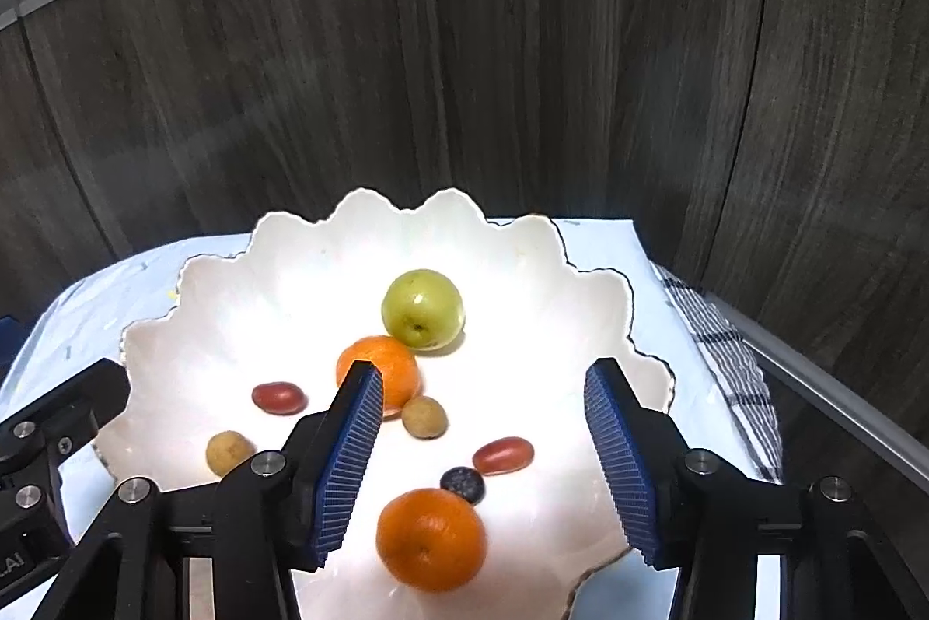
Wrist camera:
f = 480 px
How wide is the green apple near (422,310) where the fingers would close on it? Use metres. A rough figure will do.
0.05 m
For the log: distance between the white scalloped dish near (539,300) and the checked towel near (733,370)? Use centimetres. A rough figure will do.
13 cm
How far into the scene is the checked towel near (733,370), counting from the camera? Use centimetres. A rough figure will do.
26 cm
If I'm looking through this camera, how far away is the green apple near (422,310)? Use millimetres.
259 mm
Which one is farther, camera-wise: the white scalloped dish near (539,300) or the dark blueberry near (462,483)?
the white scalloped dish
